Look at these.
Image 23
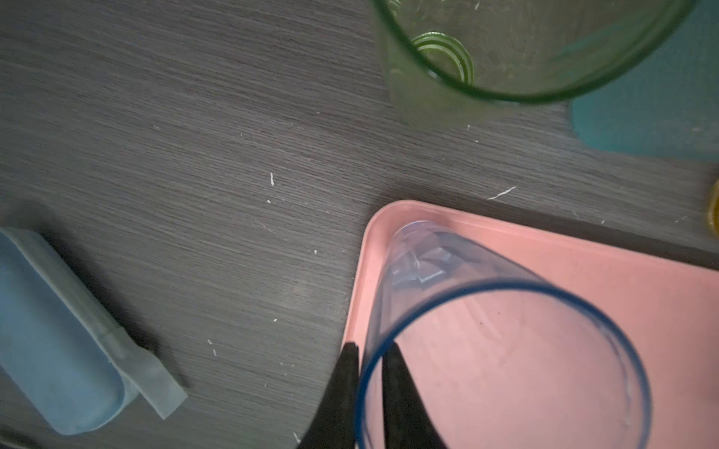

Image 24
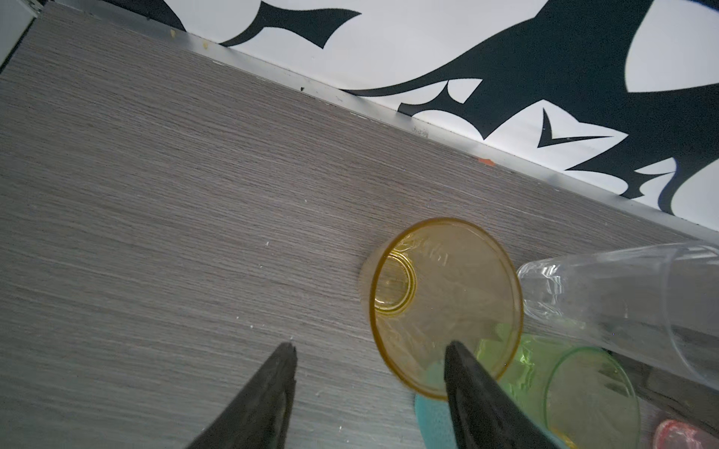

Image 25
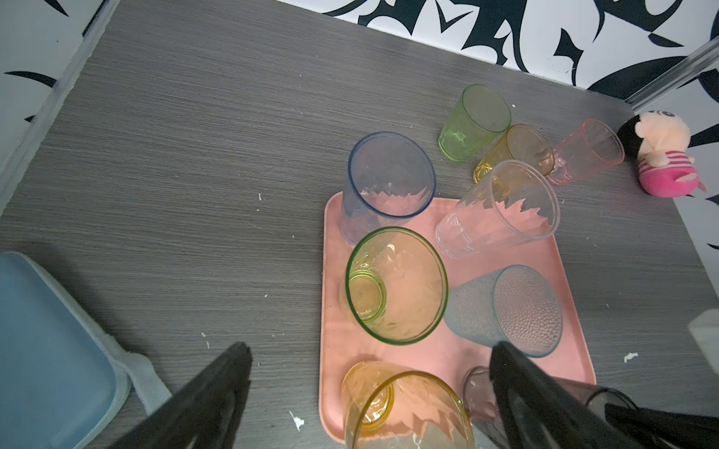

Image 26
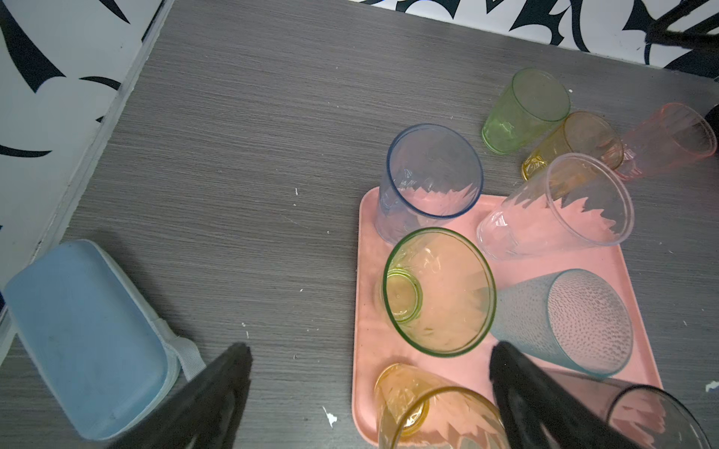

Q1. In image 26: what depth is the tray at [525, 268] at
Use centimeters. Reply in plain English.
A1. It's roughly 34.5 cm from the lens.

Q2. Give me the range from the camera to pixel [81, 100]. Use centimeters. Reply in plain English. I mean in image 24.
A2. It's roughly 24.6 cm from the lens.

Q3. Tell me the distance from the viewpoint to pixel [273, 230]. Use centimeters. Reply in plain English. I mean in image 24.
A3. The camera is 25.6 cm from pixel [273, 230].

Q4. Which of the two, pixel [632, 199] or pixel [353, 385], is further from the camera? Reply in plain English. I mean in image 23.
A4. Looks like pixel [632, 199].

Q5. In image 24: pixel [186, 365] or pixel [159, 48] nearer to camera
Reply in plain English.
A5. Should be pixel [186, 365].

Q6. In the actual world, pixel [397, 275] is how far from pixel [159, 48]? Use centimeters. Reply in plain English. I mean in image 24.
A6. Just about 34.2 cm.

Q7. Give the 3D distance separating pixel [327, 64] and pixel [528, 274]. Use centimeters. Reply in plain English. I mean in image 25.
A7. It comes to 42.8 cm.

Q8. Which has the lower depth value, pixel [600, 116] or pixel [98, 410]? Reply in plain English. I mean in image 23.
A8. Pixel [600, 116], it seems.

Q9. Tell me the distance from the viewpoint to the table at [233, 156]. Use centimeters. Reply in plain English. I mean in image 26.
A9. Estimated at 33.9 cm.

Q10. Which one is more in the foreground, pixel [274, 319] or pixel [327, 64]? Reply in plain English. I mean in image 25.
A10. The closer one is pixel [274, 319].

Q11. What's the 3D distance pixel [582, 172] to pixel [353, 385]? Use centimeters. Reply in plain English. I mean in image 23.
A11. roughly 22.5 cm

